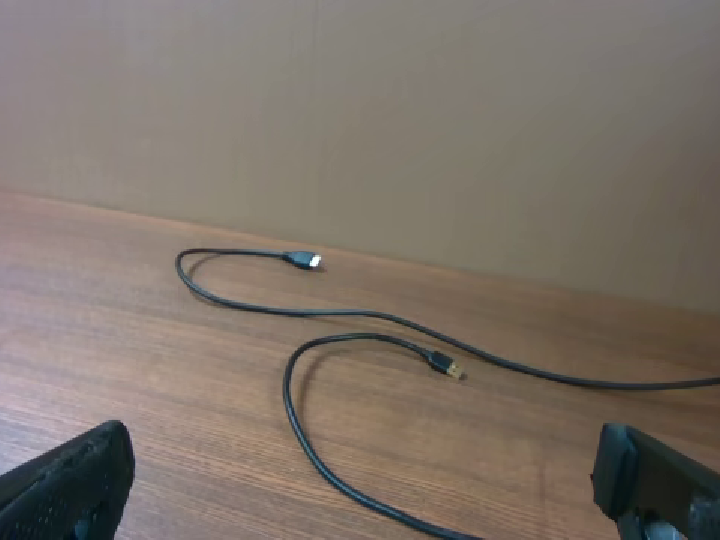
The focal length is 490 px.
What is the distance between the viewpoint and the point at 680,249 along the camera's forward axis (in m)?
0.564

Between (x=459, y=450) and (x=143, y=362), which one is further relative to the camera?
(x=143, y=362)

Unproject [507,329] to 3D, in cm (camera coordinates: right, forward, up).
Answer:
(15.6, 50.7, -6.2)

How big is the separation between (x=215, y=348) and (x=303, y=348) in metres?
0.080

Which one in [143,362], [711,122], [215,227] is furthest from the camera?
[215,227]

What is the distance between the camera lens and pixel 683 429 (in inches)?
15.23

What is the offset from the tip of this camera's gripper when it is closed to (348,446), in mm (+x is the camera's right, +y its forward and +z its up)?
(-10, 248, -90)

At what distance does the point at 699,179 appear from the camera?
1.736 feet

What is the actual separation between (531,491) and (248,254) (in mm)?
426

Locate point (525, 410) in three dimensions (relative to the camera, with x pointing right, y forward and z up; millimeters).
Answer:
(136, 393, -115)

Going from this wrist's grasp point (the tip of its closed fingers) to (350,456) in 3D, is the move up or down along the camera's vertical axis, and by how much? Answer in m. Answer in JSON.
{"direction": "down", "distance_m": 0.094}

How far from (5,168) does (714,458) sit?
0.933 metres

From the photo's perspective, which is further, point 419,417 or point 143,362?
point 143,362

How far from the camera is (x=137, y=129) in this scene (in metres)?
0.660

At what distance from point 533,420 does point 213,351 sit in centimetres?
27.4

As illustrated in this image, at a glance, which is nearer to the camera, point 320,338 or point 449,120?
point 320,338

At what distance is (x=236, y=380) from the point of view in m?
0.396

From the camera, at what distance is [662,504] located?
7.5cm

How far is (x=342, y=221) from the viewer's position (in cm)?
64.6

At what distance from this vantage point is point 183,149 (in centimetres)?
65.6

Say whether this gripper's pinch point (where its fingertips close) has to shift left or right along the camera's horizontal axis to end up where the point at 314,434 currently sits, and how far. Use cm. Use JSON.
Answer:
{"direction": "left", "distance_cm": 3.5}

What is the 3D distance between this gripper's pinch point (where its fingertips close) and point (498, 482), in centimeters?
27.0

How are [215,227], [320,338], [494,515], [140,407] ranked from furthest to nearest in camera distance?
[215,227] > [320,338] > [140,407] > [494,515]

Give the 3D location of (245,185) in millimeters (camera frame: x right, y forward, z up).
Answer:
(-154, 657, 114)

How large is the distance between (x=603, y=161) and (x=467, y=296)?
218 mm

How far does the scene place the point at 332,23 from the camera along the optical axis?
551 millimetres

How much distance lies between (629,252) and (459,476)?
1.298 ft
